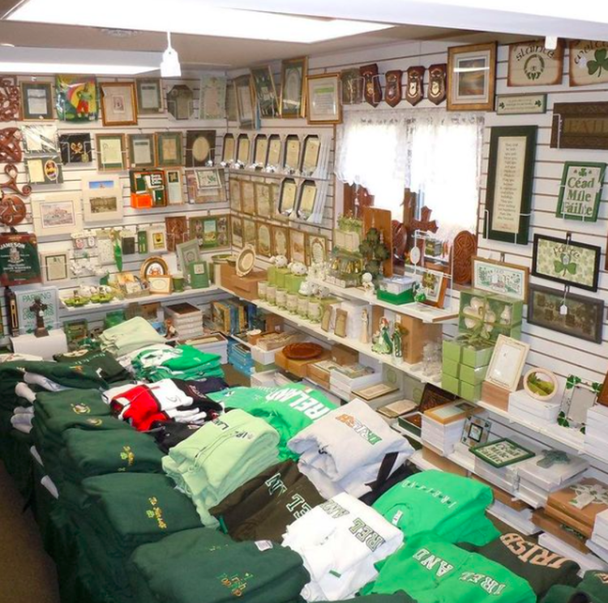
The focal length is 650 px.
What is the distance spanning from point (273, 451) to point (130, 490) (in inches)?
22.8

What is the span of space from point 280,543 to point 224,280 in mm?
4542

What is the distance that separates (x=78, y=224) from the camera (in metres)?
6.14

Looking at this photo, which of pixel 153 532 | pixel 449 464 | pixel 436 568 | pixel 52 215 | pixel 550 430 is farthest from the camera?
pixel 52 215

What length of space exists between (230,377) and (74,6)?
4.89m

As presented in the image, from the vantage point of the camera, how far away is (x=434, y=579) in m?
1.96

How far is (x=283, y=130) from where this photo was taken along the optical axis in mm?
5898

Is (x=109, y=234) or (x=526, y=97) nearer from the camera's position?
(x=526, y=97)

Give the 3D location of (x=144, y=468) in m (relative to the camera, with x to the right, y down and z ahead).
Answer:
(-0.68, 0.71, 2.79)

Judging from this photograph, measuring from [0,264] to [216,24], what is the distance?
13.8ft

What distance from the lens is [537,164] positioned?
3.71 m

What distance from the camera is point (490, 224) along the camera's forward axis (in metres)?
4.00

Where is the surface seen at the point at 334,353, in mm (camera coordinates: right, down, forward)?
(243, 418, 5227)

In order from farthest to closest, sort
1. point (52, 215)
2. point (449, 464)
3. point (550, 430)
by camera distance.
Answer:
1. point (52, 215)
2. point (449, 464)
3. point (550, 430)

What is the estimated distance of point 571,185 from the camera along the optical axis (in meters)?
3.49

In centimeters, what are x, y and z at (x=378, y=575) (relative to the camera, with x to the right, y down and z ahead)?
(24, 87, 207)

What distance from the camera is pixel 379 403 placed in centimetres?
472

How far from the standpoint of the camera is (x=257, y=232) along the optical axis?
6.54m

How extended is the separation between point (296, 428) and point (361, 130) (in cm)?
286

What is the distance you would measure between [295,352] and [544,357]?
220cm

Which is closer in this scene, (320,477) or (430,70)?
(320,477)

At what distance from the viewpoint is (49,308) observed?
19.9 ft

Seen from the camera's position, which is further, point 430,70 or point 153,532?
point 430,70
